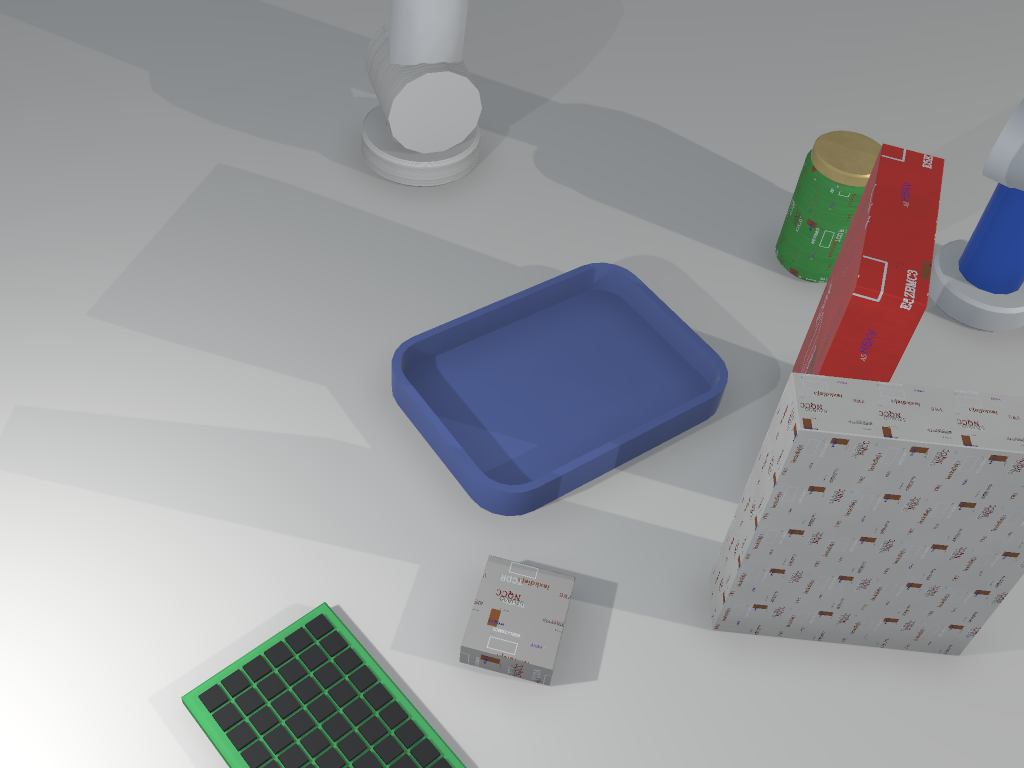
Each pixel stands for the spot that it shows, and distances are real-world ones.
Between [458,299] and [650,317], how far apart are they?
0.20 meters

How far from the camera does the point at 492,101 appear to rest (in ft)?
4.58

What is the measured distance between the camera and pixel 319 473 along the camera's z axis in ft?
3.25

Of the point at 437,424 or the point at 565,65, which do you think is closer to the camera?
the point at 437,424

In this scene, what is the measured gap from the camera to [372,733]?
0.82m

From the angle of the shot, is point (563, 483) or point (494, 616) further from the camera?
point (563, 483)

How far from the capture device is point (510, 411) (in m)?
1.05

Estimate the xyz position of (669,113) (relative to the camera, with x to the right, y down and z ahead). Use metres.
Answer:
(0.200, -0.343, 1.411)

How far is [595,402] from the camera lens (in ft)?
3.51

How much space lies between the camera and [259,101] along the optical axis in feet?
4.45

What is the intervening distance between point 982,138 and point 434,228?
0.73 meters

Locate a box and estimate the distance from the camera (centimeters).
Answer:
(517, 620), 87.8 centimeters

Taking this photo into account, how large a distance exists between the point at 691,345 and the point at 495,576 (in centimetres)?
33.7

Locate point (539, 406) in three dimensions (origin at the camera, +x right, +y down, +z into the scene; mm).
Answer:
(26, 22, 1062)

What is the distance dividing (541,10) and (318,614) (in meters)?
0.99

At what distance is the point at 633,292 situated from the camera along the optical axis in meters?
1.15

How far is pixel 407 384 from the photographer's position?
3.361ft

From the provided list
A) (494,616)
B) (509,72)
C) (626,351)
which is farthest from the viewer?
(509,72)
